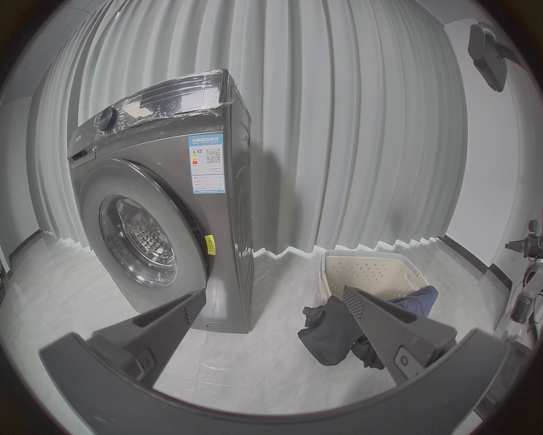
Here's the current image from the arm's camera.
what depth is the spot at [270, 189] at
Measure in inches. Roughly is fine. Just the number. 34
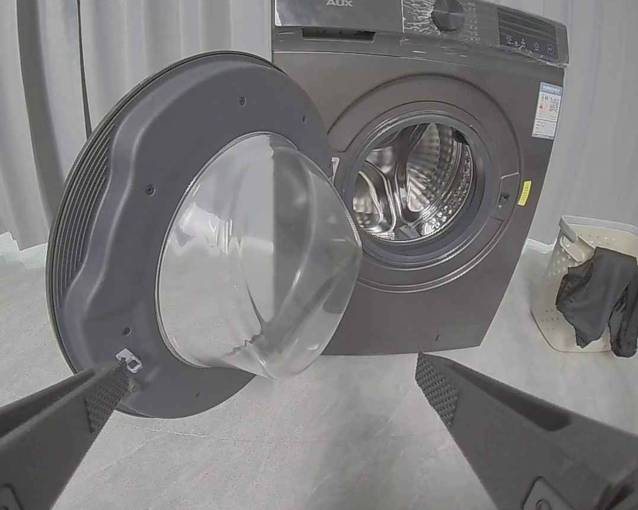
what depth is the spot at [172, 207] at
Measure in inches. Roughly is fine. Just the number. 9
